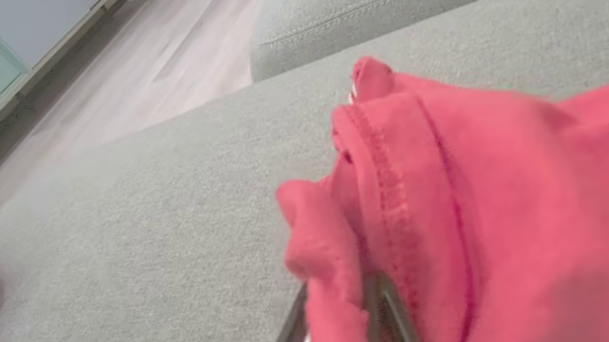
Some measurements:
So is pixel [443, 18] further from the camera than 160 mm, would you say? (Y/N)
Y
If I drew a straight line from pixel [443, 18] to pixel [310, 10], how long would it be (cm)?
25.4
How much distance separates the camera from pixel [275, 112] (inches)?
12.9
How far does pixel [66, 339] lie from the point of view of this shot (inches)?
10.1
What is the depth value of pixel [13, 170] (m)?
2.050
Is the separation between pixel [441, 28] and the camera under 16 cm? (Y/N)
N
